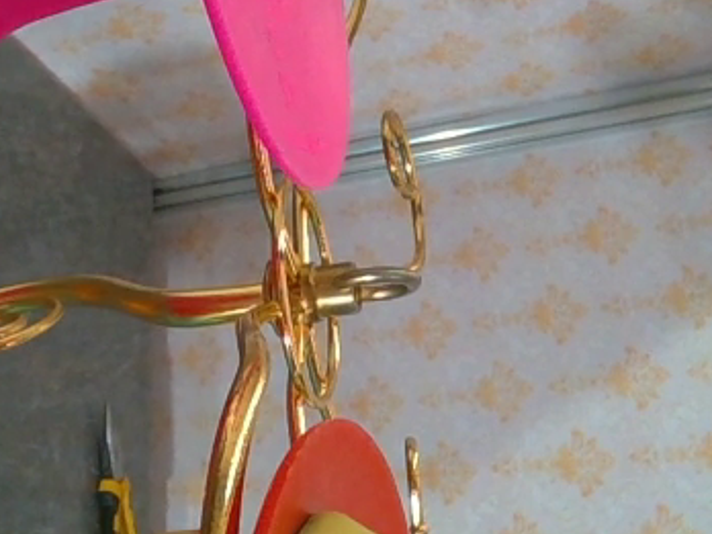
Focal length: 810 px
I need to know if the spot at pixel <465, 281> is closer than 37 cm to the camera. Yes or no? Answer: no
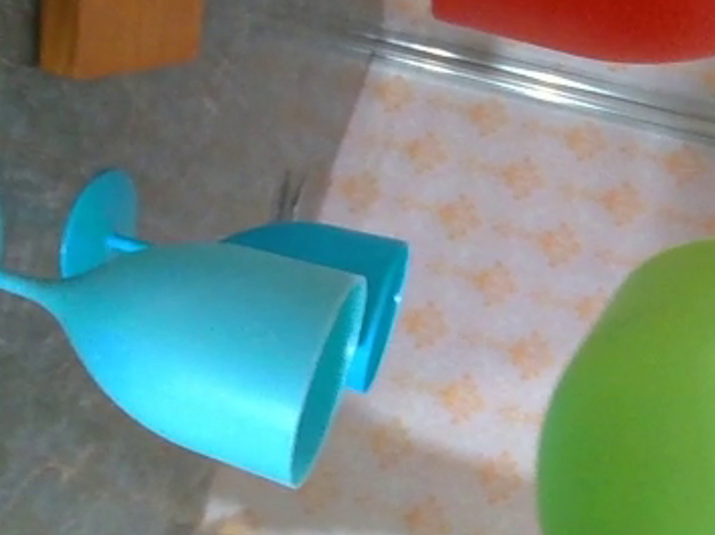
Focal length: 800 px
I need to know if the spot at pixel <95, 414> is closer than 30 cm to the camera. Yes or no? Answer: no
